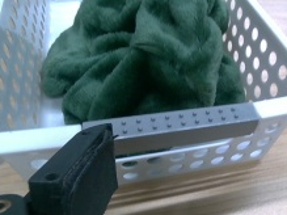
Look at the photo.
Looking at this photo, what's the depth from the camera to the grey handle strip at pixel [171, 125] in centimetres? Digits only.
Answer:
12.5
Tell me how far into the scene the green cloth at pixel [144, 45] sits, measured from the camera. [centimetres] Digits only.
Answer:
15.7
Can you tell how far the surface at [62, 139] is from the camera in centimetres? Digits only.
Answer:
12.2
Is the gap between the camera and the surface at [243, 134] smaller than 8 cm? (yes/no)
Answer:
no
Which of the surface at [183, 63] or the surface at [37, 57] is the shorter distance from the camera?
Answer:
surface at [183, 63]
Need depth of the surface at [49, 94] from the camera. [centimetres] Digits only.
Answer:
22.3
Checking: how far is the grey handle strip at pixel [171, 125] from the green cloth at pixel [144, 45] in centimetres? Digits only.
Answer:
5.4
